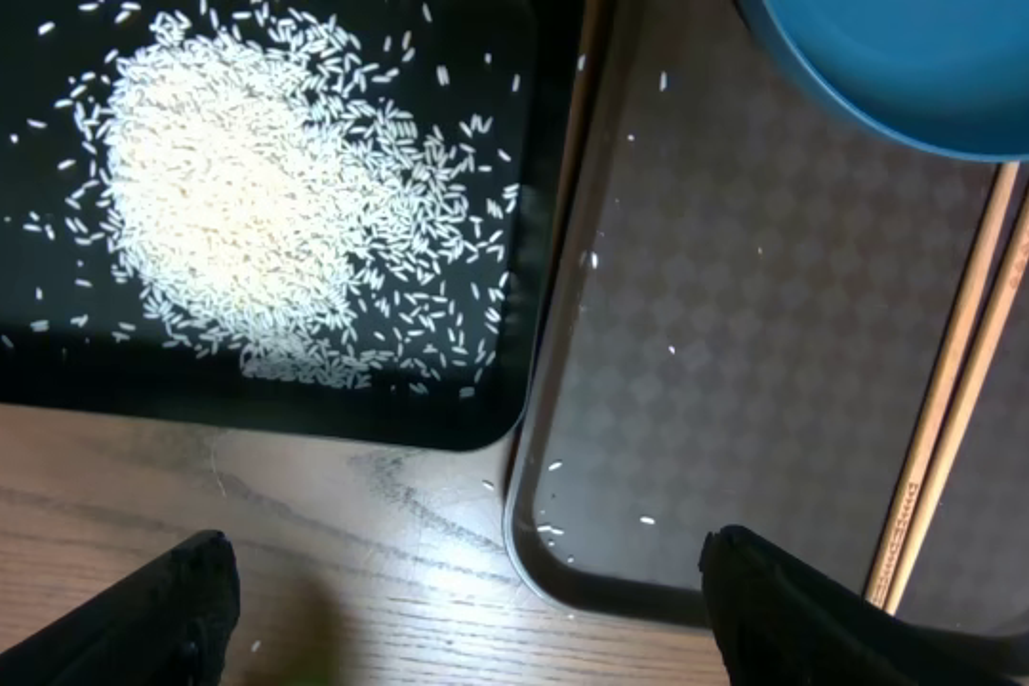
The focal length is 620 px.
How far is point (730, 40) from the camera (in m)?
0.244
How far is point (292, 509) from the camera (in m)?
0.281
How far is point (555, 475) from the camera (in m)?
0.278
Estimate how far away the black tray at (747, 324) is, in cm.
28.2
